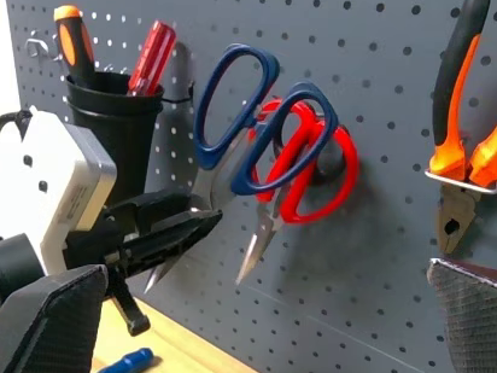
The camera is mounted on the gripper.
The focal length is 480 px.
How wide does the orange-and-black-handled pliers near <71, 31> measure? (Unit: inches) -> 0.9 inches
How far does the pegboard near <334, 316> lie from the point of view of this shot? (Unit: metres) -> 0.442 metres
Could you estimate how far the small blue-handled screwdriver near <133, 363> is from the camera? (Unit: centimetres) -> 49.6 centimetres
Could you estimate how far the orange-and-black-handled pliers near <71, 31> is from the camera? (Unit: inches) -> 14.7 inches
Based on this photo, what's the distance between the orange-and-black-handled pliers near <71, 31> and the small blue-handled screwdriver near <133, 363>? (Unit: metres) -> 0.317 metres
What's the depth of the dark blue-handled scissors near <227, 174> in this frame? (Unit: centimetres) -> 33.4 centimetres
